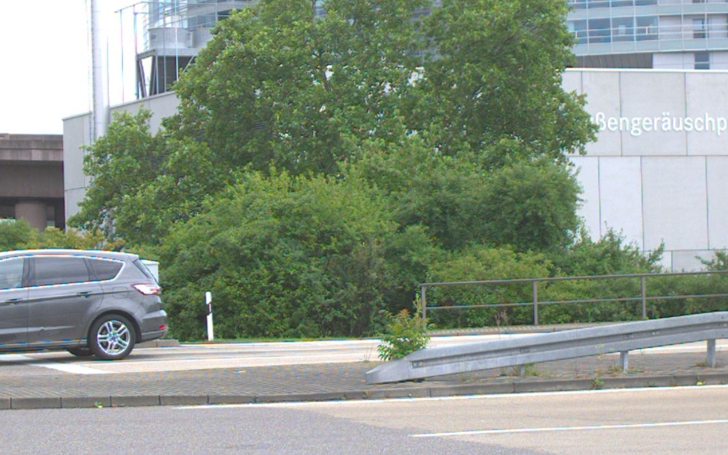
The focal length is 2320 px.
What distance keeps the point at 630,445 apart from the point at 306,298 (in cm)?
3235

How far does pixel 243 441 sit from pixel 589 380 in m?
7.14

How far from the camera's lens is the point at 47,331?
3354cm

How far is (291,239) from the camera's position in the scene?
5113cm

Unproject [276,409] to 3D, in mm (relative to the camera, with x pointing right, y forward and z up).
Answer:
(-872, 23080, -1792)

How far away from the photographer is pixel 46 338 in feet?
110

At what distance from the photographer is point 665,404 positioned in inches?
921

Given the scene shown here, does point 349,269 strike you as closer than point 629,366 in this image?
No

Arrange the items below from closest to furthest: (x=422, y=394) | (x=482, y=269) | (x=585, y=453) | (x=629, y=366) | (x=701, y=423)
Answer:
(x=585, y=453), (x=701, y=423), (x=422, y=394), (x=629, y=366), (x=482, y=269)

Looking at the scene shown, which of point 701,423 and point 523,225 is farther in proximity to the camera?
point 523,225

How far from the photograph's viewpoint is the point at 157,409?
2305 cm

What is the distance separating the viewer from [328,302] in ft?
167

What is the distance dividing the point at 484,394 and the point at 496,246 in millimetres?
28206

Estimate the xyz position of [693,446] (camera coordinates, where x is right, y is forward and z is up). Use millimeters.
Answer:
(2602, 18512, -1722)

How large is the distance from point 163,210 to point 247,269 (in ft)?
93.0

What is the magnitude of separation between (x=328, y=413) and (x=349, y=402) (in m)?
1.52

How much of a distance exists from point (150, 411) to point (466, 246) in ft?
103

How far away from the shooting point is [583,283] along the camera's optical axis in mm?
51493

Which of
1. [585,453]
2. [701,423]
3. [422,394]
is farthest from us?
[422,394]

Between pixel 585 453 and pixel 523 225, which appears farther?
pixel 523 225

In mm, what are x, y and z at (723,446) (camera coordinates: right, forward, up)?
(2839, 18459, -1720)

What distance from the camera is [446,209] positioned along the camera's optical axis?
53.7 meters

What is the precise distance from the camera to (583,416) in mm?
21761
